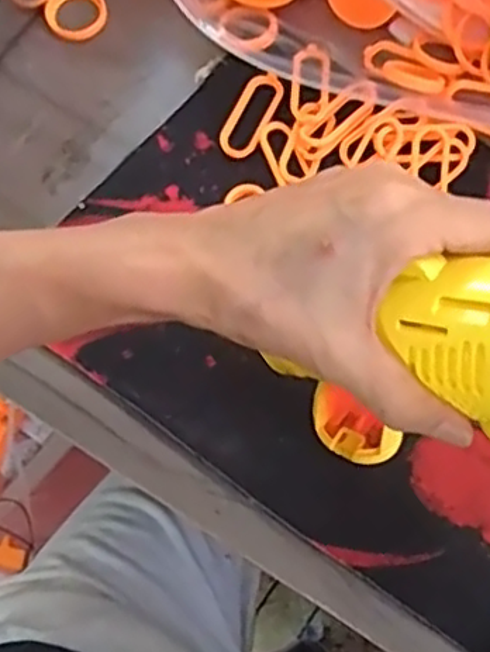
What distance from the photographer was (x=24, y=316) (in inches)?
11.43

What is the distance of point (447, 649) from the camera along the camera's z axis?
1.132ft

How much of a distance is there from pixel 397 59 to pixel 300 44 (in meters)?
0.057

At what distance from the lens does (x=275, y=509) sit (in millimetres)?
377

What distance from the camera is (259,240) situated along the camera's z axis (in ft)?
0.887

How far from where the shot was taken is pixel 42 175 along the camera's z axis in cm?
45.9

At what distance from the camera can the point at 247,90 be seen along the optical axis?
0.461 metres

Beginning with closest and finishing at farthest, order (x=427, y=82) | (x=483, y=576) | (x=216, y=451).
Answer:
(x=483, y=576)
(x=216, y=451)
(x=427, y=82)

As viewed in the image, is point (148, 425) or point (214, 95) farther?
point (214, 95)

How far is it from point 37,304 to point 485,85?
28.1 centimetres

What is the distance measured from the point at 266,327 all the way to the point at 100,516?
1.088ft

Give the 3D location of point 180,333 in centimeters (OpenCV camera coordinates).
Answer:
(-3.3, 0.5, 41.6)

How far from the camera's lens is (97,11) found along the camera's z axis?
0.495m

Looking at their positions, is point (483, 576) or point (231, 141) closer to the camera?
point (483, 576)

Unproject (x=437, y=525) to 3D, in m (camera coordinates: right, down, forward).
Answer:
(0.093, 0.096, 0.365)

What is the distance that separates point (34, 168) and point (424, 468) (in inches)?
10.60

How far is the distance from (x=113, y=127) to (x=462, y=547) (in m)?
0.299

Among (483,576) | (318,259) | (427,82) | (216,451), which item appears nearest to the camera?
(318,259)

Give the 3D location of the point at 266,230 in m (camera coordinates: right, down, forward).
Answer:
(0.008, -0.032, 0.271)

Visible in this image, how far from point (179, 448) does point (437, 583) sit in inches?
5.62

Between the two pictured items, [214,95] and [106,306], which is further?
[214,95]

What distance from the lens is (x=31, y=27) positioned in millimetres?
491

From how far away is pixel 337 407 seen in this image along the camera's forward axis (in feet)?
1.240
